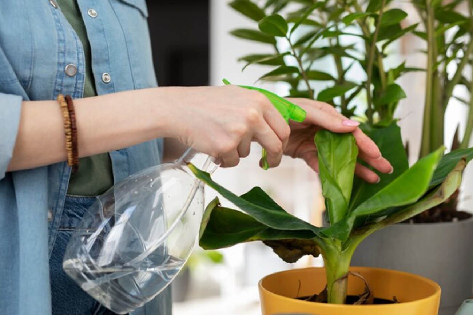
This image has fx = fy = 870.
est. length of the beaded bracelet located at (69, 130) (cm) = 7
physical length of the pot rim located at (357, 307) (cm) = 17
